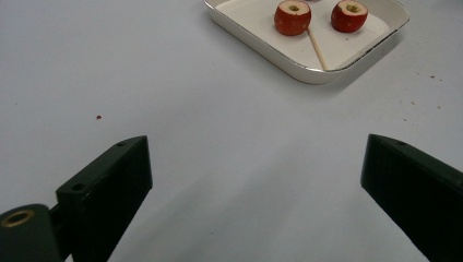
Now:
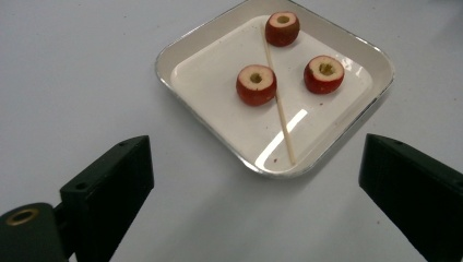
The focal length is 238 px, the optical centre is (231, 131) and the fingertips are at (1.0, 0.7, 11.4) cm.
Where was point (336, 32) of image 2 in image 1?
out of view
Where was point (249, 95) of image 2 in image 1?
[288, 21]
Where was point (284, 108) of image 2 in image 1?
[315, 39]
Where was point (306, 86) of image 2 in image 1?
[333, 27]
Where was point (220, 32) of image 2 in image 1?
out of view
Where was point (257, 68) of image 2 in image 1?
[294, 2]
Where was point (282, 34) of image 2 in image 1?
out of view
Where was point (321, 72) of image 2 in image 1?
[348, 10]
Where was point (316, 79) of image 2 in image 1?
[344, 13]
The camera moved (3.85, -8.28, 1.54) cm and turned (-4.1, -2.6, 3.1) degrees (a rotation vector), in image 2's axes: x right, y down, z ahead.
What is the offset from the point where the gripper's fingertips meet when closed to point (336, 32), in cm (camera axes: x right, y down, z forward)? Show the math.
Match in image 1: out of view, so can't triangulate
Estimated depth ≈ 21.0 cm
Right of the camera = (x - centre x) · depth / focal length = (336 - 231) · 21.0 / 238 = 9.3 cm
Down from the camera = (y - centre y) · depth / focal length = (32 - 131) · 21.0 / 238 = -8.7 cm
From the fingertips = (right, down, depth) - fingertips = (9.3, -8.7, 21.0) - (1.0, 0.7, 11.4) = (8.3, -9.4, 9.6) cm
Is that point where the fingertips would close? no
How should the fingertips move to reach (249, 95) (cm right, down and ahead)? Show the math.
Match in image 1: (288, 21)
Lens distortion: small
With the camera's turn undone = (288, 21) rotated by (4.1, 2.6, -3.1) degrees = (295, -5)
Disparity in y = -5 - 95 = -100 px
Pixels from centre = -5 - 131 = -136 px
Depth = (focal length · move down - pixels from centre · move ahead) / disparity = (238 · (-8.28) - (-136) · 1.54) / (-100) = (-1970.64 - (-209.44)) / (-100) = -1761.2 / (-100) = 17.6 cm
Right of the camera = (x - centre x) · depth / focal length = (249 - 231) · 17.6 / 238 = 1.3 cm
Down from the camera = (y - centre y) · depth / focal length = (95 - 131) · 17.6 / 238 = -2.7 cm
From the fingertips = (right, down, depth) - fingertips = (1.3, -2.7, 17.6) - (1.0, 0.7, 11.4) = (0.3, -3.4, 6.2) cm
Is that point where the fingertips would close? no
